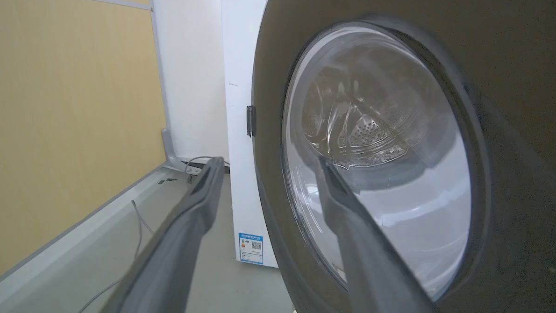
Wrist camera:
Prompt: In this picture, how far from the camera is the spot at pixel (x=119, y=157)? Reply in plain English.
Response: Roughly 88.0 cm from the viewpoint.

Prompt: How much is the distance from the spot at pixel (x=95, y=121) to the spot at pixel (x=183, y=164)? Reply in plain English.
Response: They're about 45.8 cm apart.

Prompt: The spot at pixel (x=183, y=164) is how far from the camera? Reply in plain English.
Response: Maybe 116.1 cm.

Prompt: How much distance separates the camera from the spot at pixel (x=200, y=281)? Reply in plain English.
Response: 65.8 cm or so.

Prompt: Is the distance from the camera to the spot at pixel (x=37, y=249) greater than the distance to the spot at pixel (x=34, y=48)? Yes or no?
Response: Yes

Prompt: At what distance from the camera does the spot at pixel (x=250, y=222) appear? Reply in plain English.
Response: Depth: 60.6 cm.

